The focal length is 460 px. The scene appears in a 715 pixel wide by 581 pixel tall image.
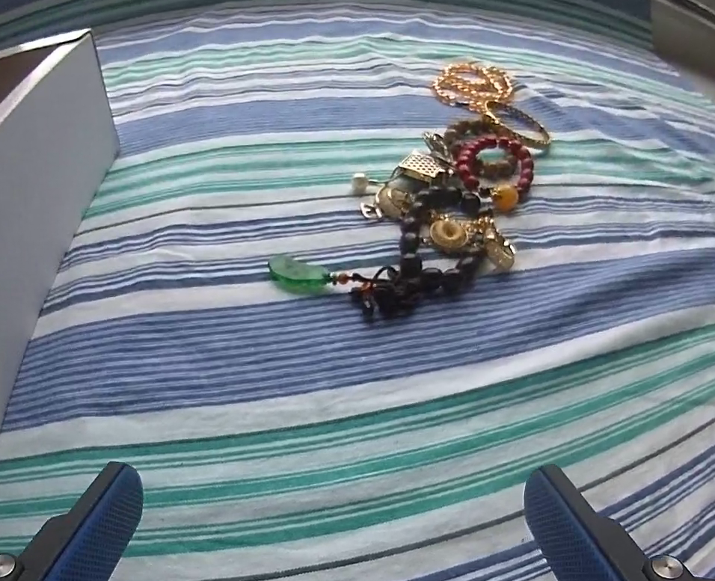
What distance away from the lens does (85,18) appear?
1.513ft

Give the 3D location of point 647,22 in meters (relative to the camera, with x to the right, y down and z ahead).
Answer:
(0.559, -0.529, 0.649)

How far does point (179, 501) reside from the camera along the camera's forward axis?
0.529ft

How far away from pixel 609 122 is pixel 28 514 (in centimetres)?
55.7

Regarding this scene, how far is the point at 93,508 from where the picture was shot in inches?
3.18

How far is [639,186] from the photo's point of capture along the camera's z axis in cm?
34.0

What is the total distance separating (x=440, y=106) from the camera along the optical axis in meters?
0.373

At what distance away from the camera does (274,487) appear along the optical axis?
6.73 inches

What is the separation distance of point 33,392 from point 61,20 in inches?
21.67

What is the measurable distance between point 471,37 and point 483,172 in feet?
1.011

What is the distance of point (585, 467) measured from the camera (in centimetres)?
18.7

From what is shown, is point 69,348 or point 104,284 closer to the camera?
point 69,348

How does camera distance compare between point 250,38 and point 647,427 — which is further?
point 250,38

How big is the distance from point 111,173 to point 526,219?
28.3 centimetres

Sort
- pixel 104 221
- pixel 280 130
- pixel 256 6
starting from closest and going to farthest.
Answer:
pixel 104 221, pixel 280 130, pixel 256 6

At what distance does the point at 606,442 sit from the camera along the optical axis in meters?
0.196

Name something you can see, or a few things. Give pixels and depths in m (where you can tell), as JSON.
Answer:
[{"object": "gold bangle", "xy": [522, 123]}, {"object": "striped cloth", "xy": [335, 403], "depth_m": 0.198}, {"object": "green pendant", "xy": [294, 277], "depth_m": 0.234}, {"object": "red bead bracelet", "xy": [496, 164]}, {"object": "gold chain", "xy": [473, 83]}]

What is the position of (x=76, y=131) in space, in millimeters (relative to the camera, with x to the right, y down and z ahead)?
(-170, -103, 236)
